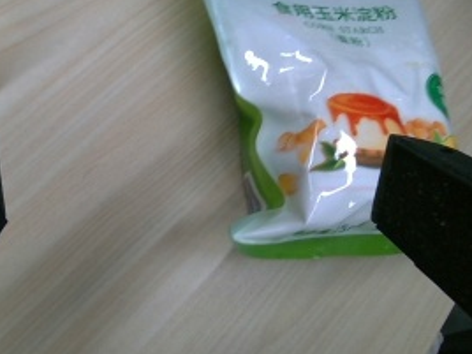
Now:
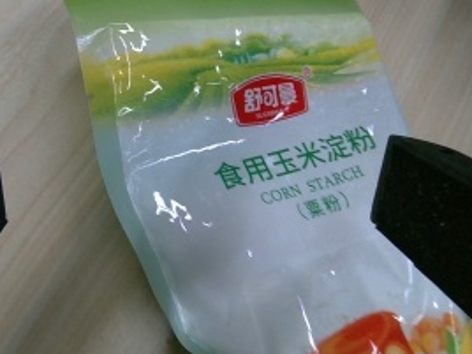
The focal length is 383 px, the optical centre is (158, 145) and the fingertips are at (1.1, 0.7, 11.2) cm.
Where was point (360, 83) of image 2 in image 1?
out of view
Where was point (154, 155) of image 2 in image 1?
out of view
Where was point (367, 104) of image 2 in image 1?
out of view
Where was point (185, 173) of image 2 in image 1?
out of view
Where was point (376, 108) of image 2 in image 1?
out of view
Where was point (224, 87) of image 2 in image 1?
out of view
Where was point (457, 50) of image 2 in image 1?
out of view
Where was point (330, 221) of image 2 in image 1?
[354, 48]
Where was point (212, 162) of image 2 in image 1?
out of view
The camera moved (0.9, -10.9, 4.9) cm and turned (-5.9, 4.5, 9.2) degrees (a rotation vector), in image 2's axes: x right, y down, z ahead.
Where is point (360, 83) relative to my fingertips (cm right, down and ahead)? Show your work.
Match in image 1: out of view, so can't triangulate
Depth by eye ≈ 16.7 cm
Right of the camera = (x - centre x) · depth / focal length = (360 - 158) · 16.7 / 383 = 8.8 cm
Down from the camera = (y - centre y) · depth / focal length = (83 - 145) · 16.7 / 383 = -2.7 cm
Offset = (right, down, depth) - fingertips = (8.8, -2.7, 16.7) - (1.1, 0.7, 11.2) = (7.7, -3.4, 5.5) cm
Would closing now pinch that exact spot? no
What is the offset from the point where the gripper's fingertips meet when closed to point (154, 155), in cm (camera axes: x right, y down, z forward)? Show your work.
Match in image 1: out of view, so can't triangulate
Depth by eye ≈ 13.4 cm
Right of the camera = (x - centre x) · depth / focal length = (154 - 158) · 13.4 / 383 = -0.1 cm
Down from the camera = (y - centre y) · depth / focal length = (155 - 145) · 13.4 / 383 = 0.3 cm
Offset = (right, down, depth) - fingertips = (-0.1, 0.3, 13.4) - (1.1, 0.7, 11.2) = (-1.2, -0.4, 2.2) cm
Would closing now pinch that exact spot? no
